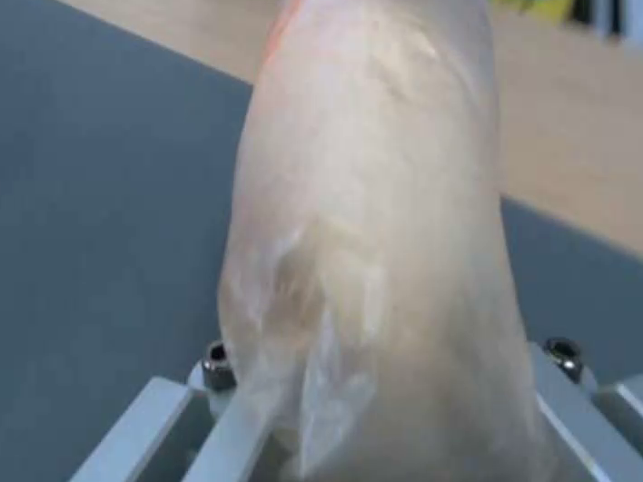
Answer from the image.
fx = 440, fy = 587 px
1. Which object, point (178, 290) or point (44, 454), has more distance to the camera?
point (178, 290)
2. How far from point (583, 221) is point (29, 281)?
10 in
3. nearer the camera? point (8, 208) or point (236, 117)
point (8, 208)
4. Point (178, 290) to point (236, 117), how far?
4 in
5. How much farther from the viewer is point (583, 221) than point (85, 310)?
2 in
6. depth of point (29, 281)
7 in
